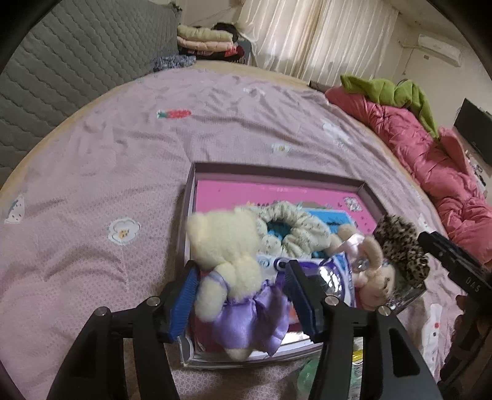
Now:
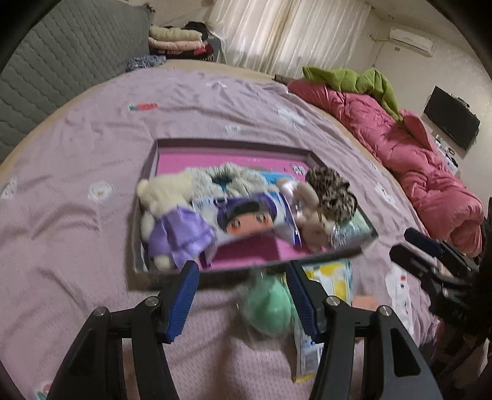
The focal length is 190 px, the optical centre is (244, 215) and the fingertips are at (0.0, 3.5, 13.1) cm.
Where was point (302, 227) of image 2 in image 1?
[361, 288]
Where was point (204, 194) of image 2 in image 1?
[259, 249]
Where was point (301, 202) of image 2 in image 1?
[366, 261]
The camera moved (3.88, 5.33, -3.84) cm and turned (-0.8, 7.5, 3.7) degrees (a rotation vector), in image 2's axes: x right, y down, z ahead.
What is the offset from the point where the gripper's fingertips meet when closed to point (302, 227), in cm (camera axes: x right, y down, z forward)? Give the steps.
Match in image 1: (361, 288)
Lens distortion: too large to triangulate
Depth by eye ≈ 21.8 cm
Right of the camera ≈ 7.0 cm
Down from the camera ≈ 1.4 cm
Offset = (right, down, depth) - fingertips = (7.0, 1.4, 21.8) - (0.0, 3.5, 13.1) = (7.0, -2.1, 8.7) cm
Between the fingers? no
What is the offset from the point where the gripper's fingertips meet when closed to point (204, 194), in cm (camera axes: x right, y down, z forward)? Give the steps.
Match in image 1: (259, 249)
Lens distortion: small
With the camera's turn undone = (259, 249) rotated by (0.8, -7.5, -3.7) degrees = (236, 246)
Parallax in y = 246 - 194 = 52 px
Pixels from centre = 246 - 215 = 31 px
Depth = (focal length · move down - pixels from centre · move ahead) / parallax = (190 · 5.33 - 31 · (-3.84)) / 52 = (1012.7 - (-119.04)) / 52 = 1131.74 / 52 = 21.8 cm
Right of the camera ≈ -4.7 cm
Down from the camera ≈ -2.5 cm
Offset = (right, down, depth) - fingertips = (-4.7, -2.5, 21.8) - (0.0, 3.5, 13.1) = (-4.7, -6.0, 8.7) cm
Between the fingers? no
